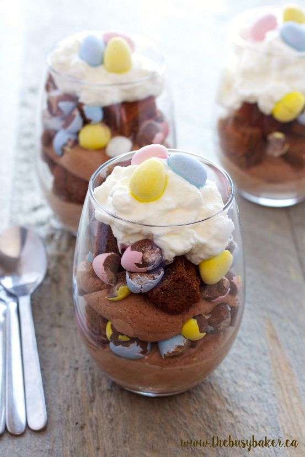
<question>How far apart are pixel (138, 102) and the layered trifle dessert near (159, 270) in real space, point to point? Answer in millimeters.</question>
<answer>Approximately 158 mm.</answer>
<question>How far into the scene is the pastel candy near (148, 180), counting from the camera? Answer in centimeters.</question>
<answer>Approximately 40.8 cm.</answer>
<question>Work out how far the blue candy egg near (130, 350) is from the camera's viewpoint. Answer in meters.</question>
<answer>Approximately 0.425 m.</answer>
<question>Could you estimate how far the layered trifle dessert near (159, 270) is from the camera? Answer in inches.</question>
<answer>Approximately 16.0 in.</answer>
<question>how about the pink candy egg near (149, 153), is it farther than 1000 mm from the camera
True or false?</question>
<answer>False.</answer>
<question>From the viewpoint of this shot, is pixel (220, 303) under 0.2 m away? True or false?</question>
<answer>False.</answer>
